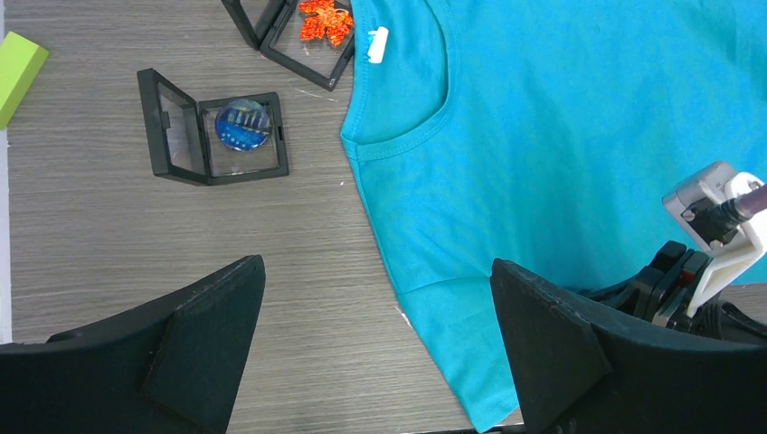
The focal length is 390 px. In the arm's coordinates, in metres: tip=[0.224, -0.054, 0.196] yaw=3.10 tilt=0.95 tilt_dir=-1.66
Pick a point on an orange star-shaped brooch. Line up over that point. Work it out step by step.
Orange star-shaped brooch: pixel (328, 22)
Where the gripper would land: (362, 255)
Offset right in the picture ≈ -0.030 m
Offset up in the picture ≈ 0.191 m
Picture right, in the arm's axes = (cos(yaw), sin(yaw)) = (cos(3.10), sin(3.10)) = (-0.999, 0.042)
Picture up, in the arm's axes = (-sin(yaw), cos(yaw)) = (-0.042, -0.999)
Move = offset right × picture right + offset up × picture up = -0.030 × (-0.999, 0.042) + 0.191 × (-0.042, -0.999) = (0.022, -0.192) m
New position = tip + move = (0.224, -0.054) + (0.022, -0.192) = (0.246, -0.246) m
Length of the move = √(0.022² + (-0.192)²) = 0.193 m
Lined up before moving (within 0.02 m)? 0.193 ≥ 0.02, so no
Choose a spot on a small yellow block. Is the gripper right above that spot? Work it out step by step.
Small yellow block: pixel (23, 54)
Where the gripper would land: (362, 255)
Offset right in the picture ≈ -0.268 m
Offset up in the picture ≈ 0.157 m
Picture right, in the arm's axes = (cos(yaw), sin(yaw)) = (cos(3.10), sin(3.10)) = (-0.999, 0.042)
Picture up, in the arm's axes = (-sin(yaw), cos(yaw)) = (-0.042, -0.999)
Move = offset right × picture right + offset up × picture up = -0.268 × (-0.999, 0.042) + 0.157 × (-0.042, -0.999) = (0.261, -0.168) m
New position = tip + move = (0.224, -0.054) + (0.261, -0.168) = (0.485, -0.222) m
Length of the move = √(0.261² + (-0.168)²) = 0.310 m
Lined up (within 0.02 m)? 0.310 ≥ 0.02, so no
